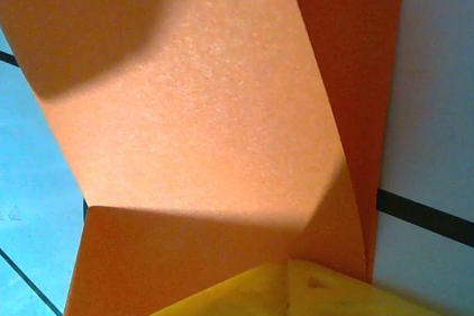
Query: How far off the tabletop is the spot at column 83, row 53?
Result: Roughly 2 cm.
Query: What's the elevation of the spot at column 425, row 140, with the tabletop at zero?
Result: Roughly 0 cm.
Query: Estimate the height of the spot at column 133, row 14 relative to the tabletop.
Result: Roughly 2 cm.
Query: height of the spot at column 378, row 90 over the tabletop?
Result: Roughly 0 cm.
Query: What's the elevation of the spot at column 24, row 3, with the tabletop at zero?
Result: Roughly 3 cm.
